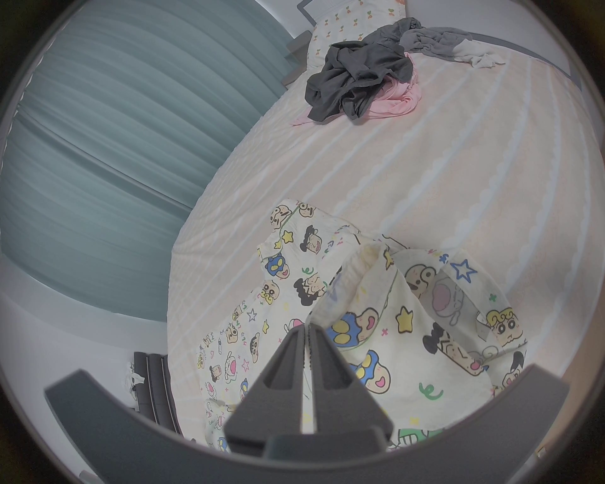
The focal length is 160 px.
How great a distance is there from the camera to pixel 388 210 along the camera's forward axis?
8.07 inches

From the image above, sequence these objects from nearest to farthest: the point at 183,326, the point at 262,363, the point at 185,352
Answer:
1. the point at 262,363
2. the point at 185,352
3. the point at 183,326

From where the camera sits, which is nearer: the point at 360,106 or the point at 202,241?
the point at 360,106

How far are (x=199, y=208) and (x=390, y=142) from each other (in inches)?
41.15

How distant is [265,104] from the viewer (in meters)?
1.05

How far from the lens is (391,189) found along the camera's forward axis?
21.1cm

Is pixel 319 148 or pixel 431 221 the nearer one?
pixel 431 221

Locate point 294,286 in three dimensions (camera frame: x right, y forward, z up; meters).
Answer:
(-0.012, 0.243, -0.067)

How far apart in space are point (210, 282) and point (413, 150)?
0.58 m

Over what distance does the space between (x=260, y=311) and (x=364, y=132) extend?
40.6 centimetres

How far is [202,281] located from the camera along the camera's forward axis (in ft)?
1.63

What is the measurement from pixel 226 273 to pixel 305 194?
28.8cm

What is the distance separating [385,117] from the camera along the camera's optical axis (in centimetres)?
25.8

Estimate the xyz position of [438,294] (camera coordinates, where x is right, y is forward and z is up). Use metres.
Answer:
(0.143, 0.135, -0.055)

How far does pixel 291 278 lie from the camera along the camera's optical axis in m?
0.25

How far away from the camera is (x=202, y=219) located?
0.76 metres

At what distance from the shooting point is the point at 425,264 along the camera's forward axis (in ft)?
0.45

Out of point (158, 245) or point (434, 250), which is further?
point (158, 245)

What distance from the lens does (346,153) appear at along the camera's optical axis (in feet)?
0.96

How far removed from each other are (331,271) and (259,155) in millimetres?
557

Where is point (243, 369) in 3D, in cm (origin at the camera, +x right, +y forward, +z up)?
(-11.6, 25.9, -25.1)

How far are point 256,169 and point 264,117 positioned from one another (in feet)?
1.95

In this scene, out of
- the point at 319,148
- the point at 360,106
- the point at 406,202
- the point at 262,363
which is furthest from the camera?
the point at 319,148
